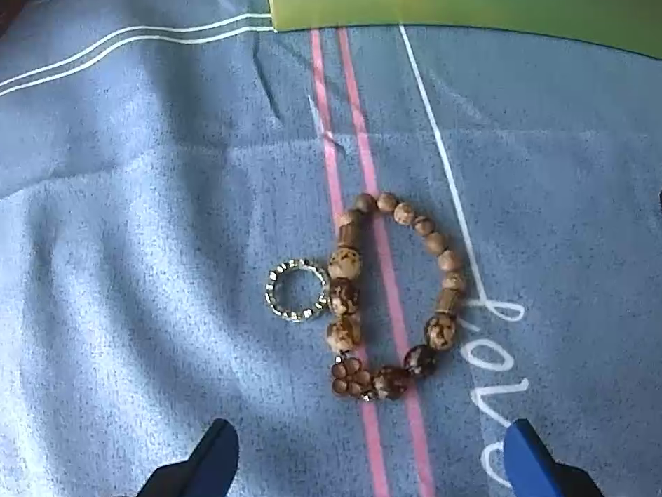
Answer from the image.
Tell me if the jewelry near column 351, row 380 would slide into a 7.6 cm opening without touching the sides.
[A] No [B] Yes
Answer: [B] Yes
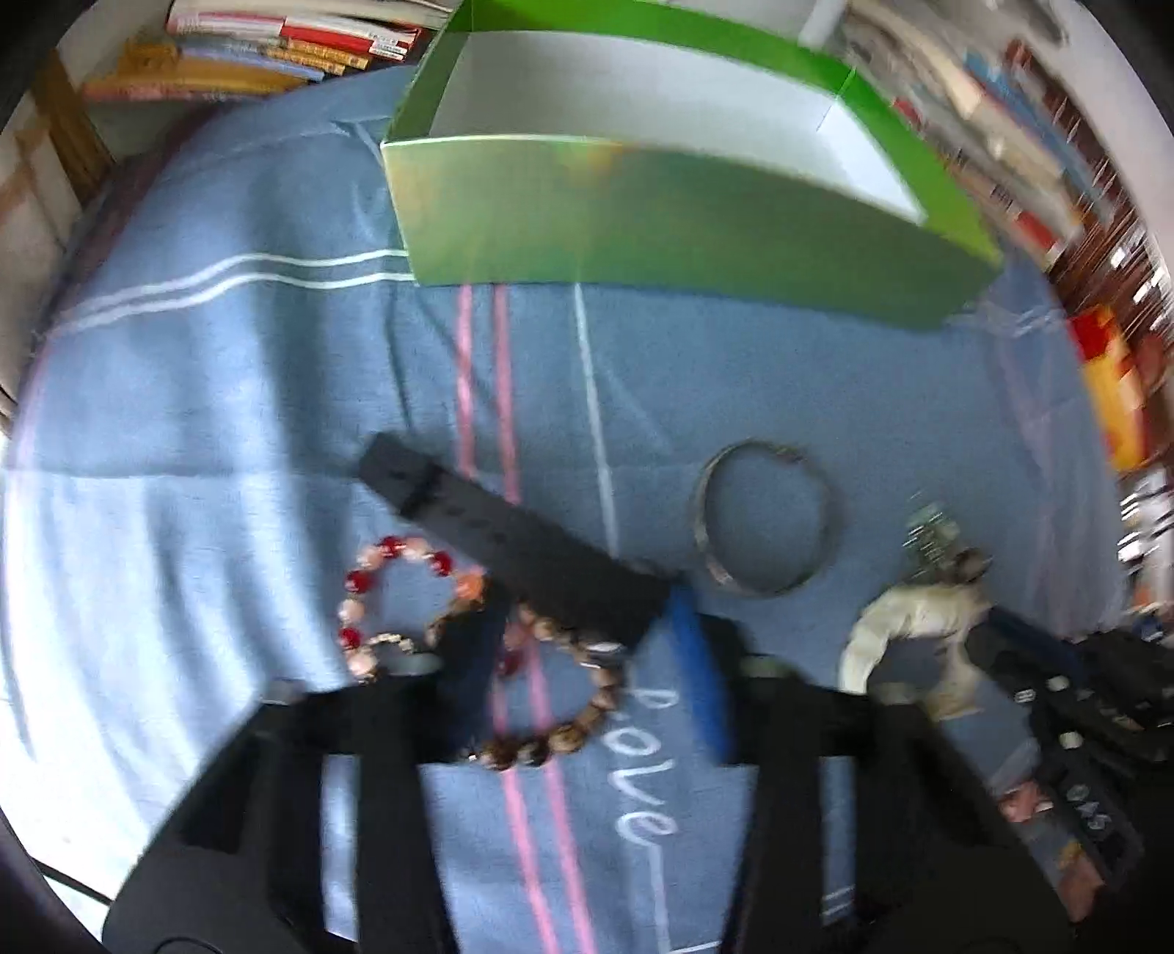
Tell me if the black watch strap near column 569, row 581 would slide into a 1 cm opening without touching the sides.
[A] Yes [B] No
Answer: [B] No
